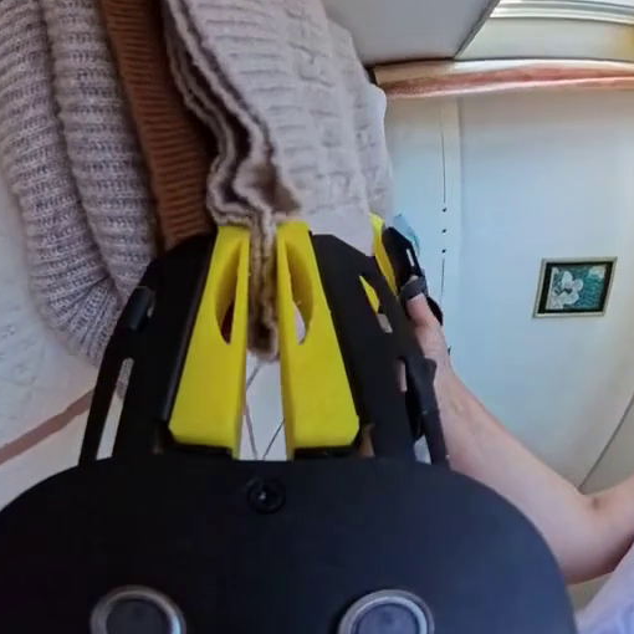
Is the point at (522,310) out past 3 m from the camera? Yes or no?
no
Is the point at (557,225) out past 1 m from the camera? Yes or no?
yes
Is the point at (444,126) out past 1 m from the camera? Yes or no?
yes
